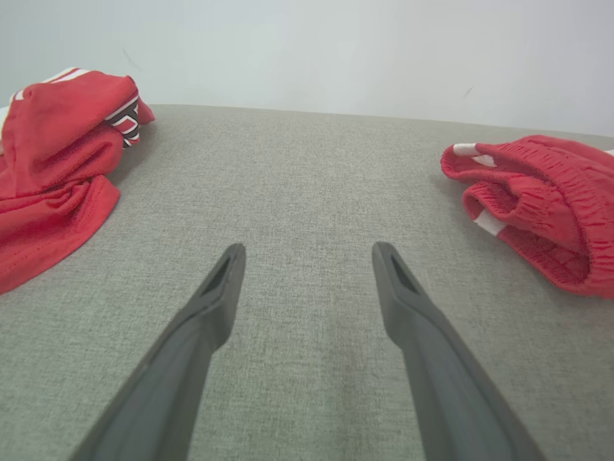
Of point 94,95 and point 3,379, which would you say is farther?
point 94,95

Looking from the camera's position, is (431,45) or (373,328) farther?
(431,45)

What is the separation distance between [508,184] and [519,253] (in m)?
0.046

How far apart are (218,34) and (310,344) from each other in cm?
54.6

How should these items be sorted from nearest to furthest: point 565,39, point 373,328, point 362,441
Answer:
point 362,441 → point 373,328 → point 565,39

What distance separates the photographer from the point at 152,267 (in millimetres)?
191

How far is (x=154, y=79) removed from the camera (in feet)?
1.848

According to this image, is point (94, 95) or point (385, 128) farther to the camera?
point (385, 128)

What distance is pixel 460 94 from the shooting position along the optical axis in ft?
1.813

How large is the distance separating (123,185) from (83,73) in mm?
105

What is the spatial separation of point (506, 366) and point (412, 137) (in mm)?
244

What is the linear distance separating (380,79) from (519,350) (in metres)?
0.507

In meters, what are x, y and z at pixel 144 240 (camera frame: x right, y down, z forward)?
(-0.110, 0.007, 0.207)

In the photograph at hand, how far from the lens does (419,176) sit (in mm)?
267

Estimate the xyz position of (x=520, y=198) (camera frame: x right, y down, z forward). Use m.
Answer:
(0.125, -0.019, 0.181)

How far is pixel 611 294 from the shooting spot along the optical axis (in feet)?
0.546

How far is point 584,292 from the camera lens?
17.0cm

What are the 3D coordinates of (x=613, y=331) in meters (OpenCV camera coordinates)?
(0.174, 0.057, 0.166)

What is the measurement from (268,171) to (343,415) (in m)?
0.197

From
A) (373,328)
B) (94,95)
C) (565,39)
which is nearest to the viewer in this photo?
(373,328)

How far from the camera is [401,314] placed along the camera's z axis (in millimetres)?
82

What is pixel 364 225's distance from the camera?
8.61 inches

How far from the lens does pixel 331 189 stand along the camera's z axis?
249 millimetres
